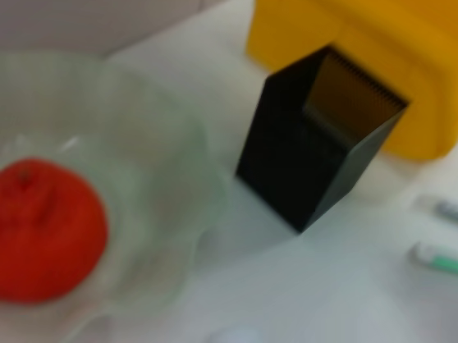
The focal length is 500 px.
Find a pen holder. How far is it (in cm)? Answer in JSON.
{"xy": [325, 116], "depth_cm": 39.0}
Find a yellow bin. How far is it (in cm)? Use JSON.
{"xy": [425, 29], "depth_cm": 48.2}
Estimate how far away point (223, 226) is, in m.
0.37
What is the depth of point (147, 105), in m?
0.36
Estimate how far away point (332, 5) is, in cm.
38.8
